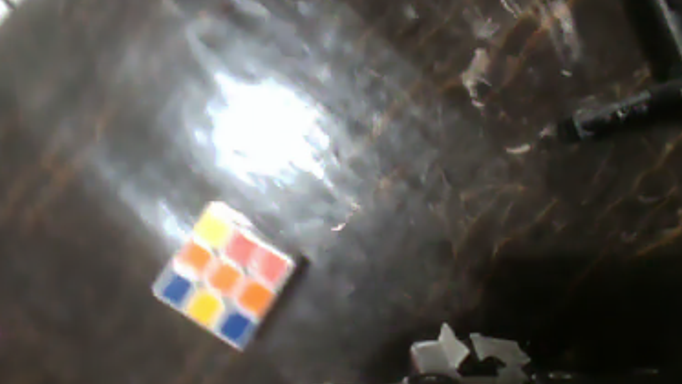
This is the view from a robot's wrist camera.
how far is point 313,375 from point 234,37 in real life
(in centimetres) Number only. 20.5
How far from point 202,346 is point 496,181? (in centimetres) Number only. 19.8
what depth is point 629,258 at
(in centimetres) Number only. 48.6
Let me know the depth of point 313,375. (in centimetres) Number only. 48.8
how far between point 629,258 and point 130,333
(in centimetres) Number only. 29.5
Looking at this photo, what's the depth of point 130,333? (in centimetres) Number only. 48.9
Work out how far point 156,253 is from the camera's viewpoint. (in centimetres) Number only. 48.9
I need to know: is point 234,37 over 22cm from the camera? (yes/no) yes
